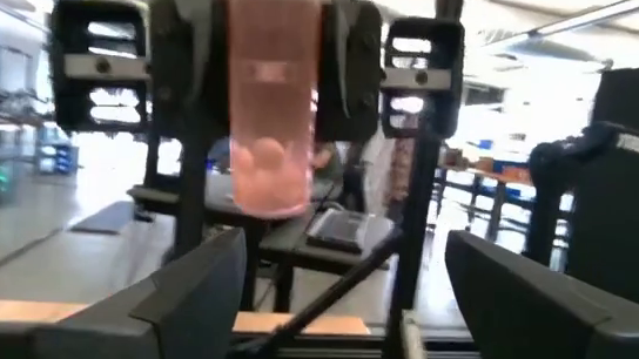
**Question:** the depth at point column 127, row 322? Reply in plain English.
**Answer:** It's about 58 mm away.

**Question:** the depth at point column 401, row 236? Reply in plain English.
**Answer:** It's about 612 mm away.

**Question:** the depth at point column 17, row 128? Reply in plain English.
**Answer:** It's about 4243 mm away.

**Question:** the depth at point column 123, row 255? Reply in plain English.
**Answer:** It's about 3008 mm away.

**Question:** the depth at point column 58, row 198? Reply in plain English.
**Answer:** It's about 4360 mm away.

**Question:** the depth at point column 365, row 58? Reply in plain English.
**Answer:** It's about 165 mm away.

